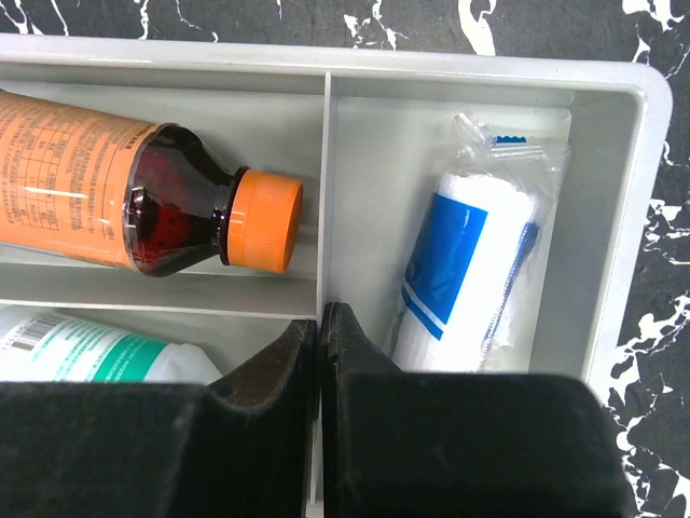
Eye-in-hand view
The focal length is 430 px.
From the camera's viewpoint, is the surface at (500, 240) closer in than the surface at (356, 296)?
yep

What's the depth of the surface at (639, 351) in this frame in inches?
6.7 in

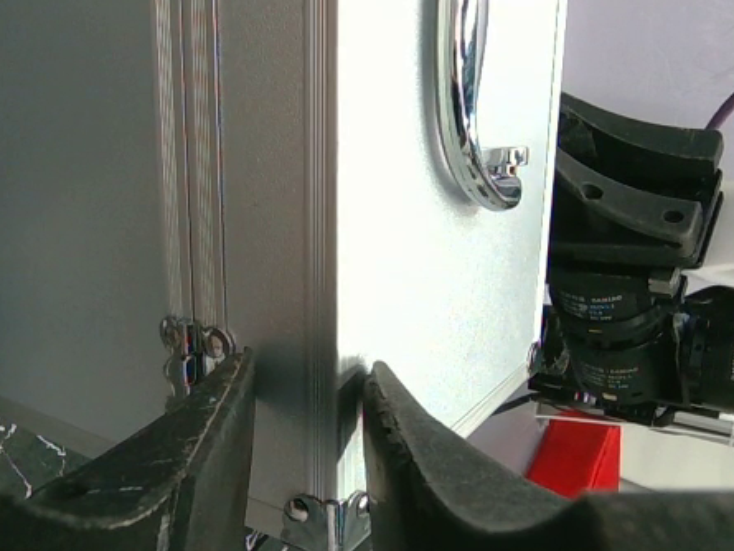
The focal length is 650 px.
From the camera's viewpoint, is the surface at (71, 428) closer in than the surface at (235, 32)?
nope

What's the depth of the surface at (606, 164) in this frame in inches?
12.1 in

